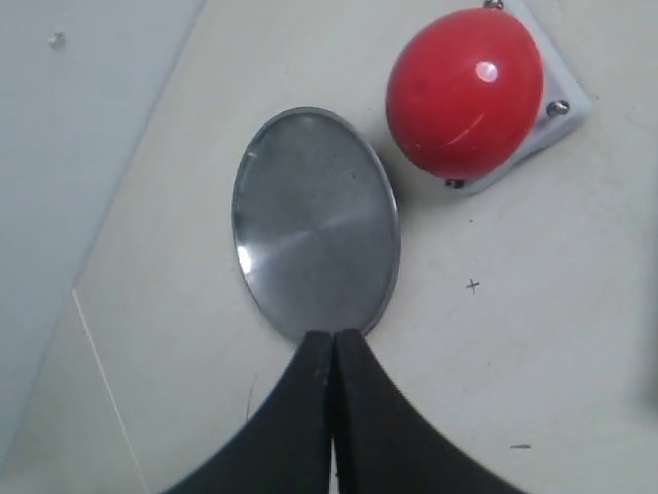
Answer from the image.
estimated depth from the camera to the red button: 24.7 centimeters
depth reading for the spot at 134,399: 77.2 centimeters
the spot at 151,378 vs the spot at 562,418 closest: the spot at 562,418
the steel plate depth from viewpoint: 43.7 centimeters
